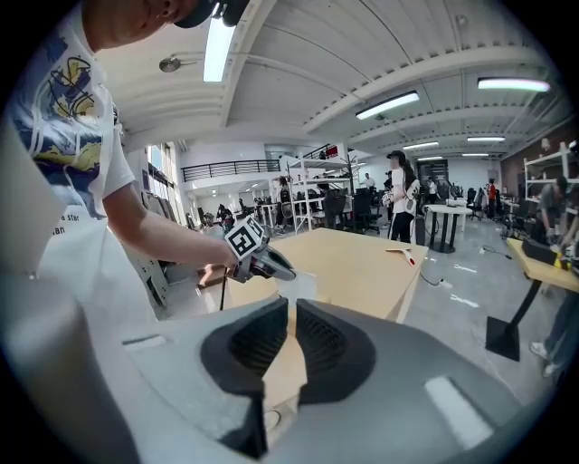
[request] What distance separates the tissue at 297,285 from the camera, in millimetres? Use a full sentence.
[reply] The distance between the lens and the tissue at 297,285 is 351 mm.
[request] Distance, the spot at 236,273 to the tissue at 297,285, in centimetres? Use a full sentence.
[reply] A straight line from the spot at 236,273 to the tissue at 297,285 would be 16.4 cm long.
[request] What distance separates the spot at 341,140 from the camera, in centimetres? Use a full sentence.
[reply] The distance from the camera to the spot at 341,140 is 358.4 cm.
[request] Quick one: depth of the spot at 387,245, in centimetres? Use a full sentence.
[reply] The spot at 387,245 is at a depth of 76.3 cm.
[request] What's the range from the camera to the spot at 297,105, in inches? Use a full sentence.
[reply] In camera coordinates, the spot at 297,105 has a depth of 81.3 in.
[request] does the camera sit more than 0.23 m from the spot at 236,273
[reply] Yes.
